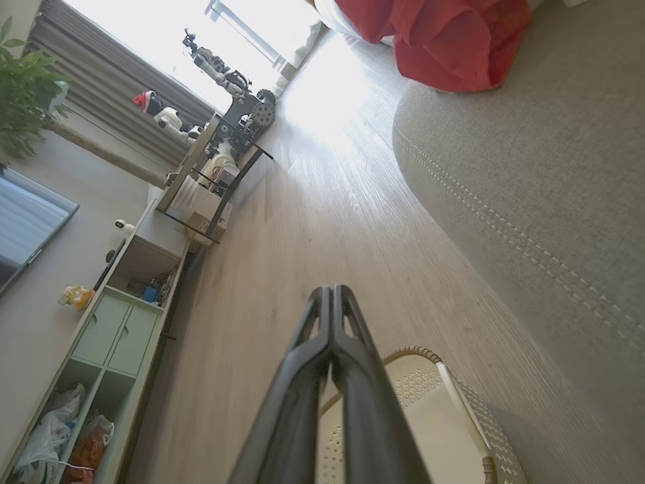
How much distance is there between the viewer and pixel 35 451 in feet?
4.07

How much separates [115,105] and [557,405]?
420.8 cm

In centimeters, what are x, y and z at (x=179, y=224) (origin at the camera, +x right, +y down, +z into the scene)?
(-105.7, -13.0, 249.3)

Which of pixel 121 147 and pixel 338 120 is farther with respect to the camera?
pixel 121 147

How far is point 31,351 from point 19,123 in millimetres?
2250

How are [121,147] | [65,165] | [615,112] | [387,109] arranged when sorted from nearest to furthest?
[615,112]
[387,109]
[65,165]
[121,147]

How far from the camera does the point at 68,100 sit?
3.40 meters

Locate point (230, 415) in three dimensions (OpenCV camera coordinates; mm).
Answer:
(-300, 568, 1097)

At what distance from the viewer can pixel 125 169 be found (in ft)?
9.55

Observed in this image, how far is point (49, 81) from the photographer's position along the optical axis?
114.65 inches

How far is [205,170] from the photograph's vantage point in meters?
3.09

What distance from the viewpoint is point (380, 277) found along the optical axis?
0.83 meters

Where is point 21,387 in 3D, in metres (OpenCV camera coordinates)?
(-1.442, 0.697, 1.577)

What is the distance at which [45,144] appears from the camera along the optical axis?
2.84 m

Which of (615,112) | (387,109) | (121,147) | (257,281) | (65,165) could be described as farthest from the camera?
(121,147)

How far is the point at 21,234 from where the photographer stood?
2089 millimetres

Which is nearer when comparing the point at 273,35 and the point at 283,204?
the point at 283,204

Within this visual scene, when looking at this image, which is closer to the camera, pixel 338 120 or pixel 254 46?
pixel 338 120

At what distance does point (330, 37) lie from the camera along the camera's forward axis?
295.1 centimetres

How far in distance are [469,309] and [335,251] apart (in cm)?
53.3

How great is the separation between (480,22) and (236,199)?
101.62 inches

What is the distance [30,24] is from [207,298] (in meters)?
3.41

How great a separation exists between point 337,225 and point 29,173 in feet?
8.94
